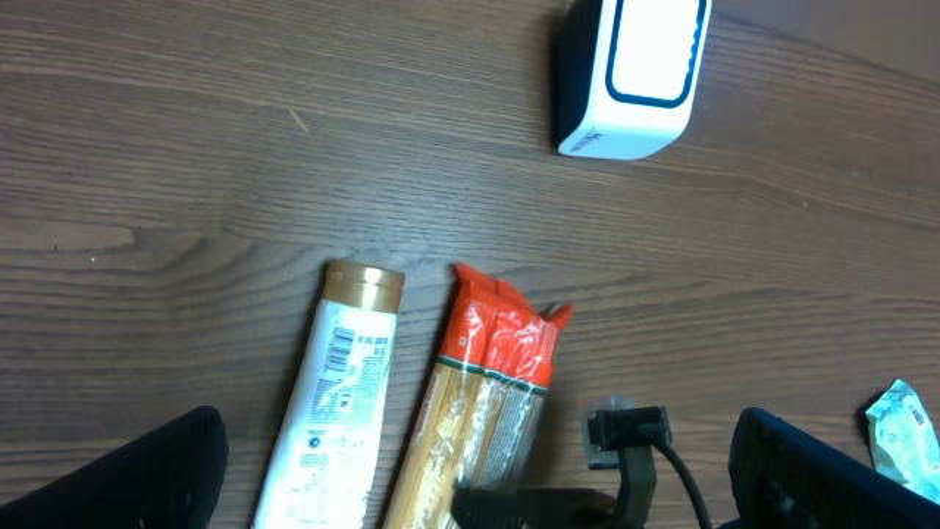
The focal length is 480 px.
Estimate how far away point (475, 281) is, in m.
0.345
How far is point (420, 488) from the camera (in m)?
0.313
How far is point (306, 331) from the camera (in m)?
0.315
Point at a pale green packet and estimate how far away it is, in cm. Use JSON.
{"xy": [905, 450], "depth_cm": 48.3}
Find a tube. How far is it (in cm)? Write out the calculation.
Position in the image: (320, 469)
Opposite edges: (293, 392), (382, 412)
Apparent size = √((382 − 293)² + (412 − 392)²) = 91 px
Physical size ≈ 5.5 cm
Distance from the camera = focal length × physical size ÷ apparent size = 480 × 5.5 ÷ 91 = 29.0 cm
